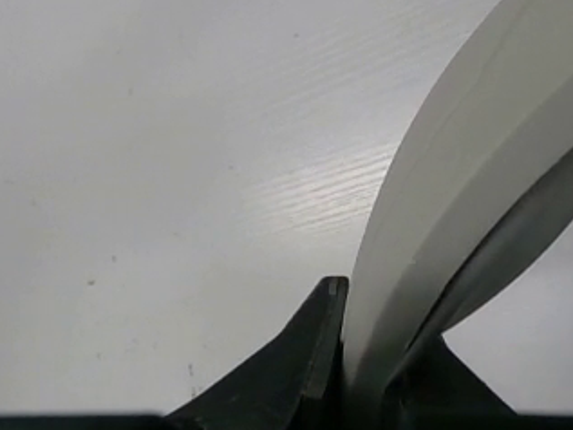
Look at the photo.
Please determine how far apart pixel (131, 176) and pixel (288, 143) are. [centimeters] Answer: Roughly 11.4 centimeters in a straight line.
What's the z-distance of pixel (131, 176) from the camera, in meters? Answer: Roughly 0.485 meters.
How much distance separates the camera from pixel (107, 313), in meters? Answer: Pixel (107, 313) sits about 0.502 meters away.
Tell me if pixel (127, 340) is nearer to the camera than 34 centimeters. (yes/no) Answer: No.
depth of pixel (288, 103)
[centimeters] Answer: Roughly 43.4 centimeters from the viewpoint.
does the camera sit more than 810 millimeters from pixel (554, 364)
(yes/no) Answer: No.
